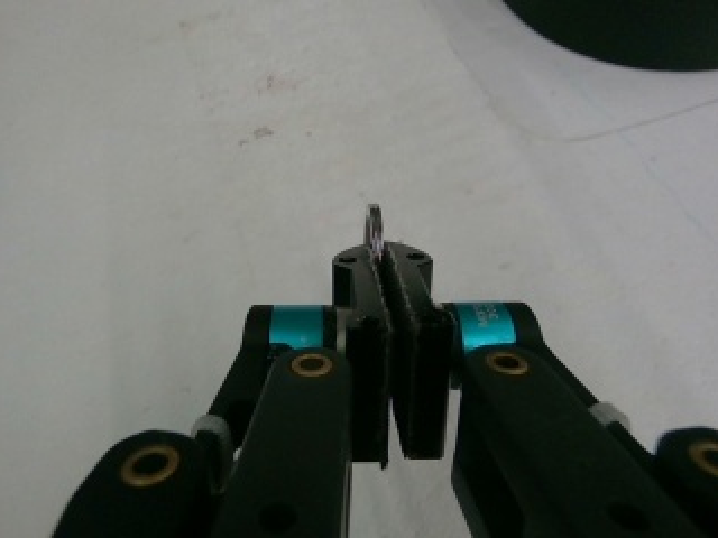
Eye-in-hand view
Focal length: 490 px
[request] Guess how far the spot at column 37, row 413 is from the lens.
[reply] 155 mm
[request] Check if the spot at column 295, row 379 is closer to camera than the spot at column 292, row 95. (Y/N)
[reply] Y
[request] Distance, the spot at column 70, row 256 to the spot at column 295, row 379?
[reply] 160 mm
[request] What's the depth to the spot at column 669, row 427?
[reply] 146 mm
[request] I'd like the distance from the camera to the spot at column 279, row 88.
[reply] 227 mm
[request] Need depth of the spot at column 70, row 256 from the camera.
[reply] 186 mm
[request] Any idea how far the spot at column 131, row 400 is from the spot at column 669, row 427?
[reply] 165 mm
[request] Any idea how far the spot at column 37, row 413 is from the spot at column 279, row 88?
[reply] 167 mm
